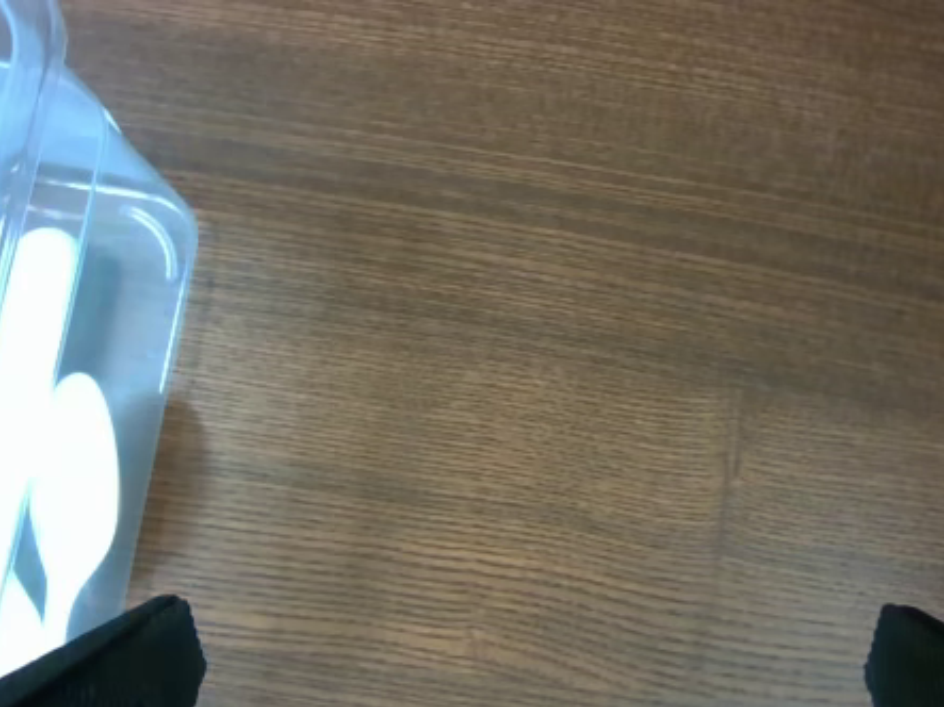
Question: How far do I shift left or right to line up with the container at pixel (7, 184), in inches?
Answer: left by 4 in

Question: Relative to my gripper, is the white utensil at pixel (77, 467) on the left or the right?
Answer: left

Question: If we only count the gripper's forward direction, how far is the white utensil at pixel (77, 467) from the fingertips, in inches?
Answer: 4 in

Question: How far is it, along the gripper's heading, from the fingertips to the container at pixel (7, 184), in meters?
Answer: 0.06 m

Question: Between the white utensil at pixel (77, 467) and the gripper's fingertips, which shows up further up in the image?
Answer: the white utensil at pixel (77, 467)

